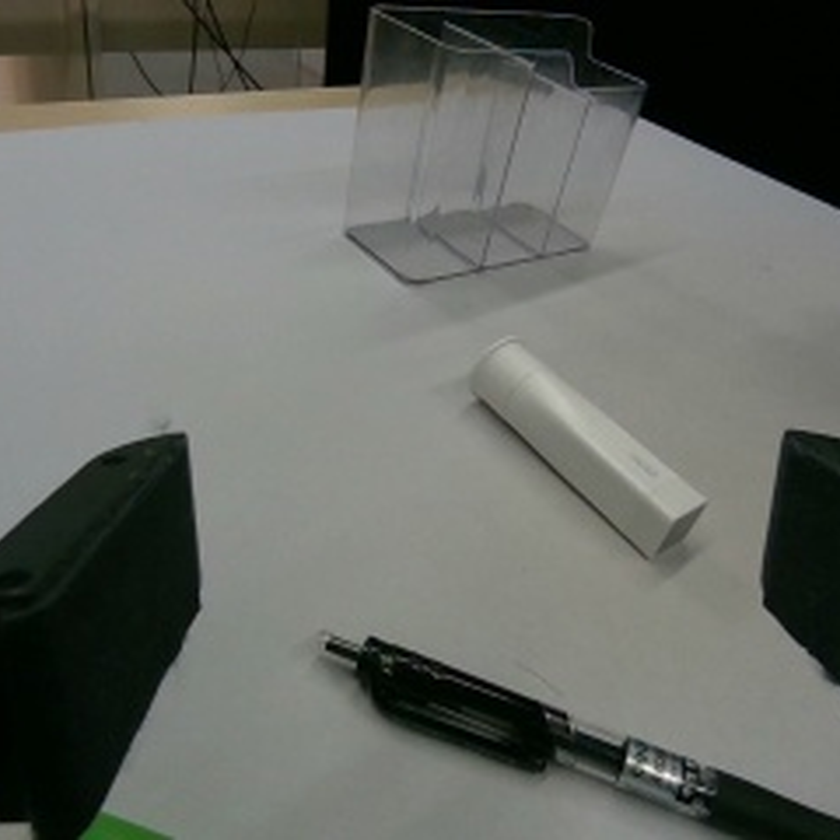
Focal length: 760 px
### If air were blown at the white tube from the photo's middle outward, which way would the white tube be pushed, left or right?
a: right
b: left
a

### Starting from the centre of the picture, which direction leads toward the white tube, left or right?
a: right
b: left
a

